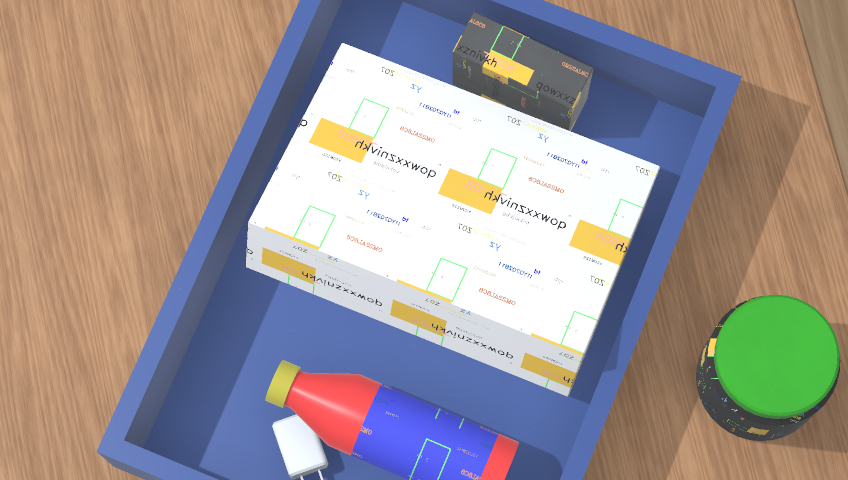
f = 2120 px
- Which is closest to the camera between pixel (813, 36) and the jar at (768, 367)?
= jar at (768, 367)
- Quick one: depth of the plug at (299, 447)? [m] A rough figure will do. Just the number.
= 1.4
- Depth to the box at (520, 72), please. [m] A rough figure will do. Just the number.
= 1.4
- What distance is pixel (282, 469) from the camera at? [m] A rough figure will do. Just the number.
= 1.5
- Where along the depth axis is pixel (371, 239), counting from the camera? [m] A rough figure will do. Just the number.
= 1.4
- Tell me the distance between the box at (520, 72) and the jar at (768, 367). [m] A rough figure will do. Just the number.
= 0.3
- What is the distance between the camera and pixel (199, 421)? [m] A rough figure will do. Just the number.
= 1.5
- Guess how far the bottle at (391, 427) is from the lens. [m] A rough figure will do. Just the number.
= 1.4
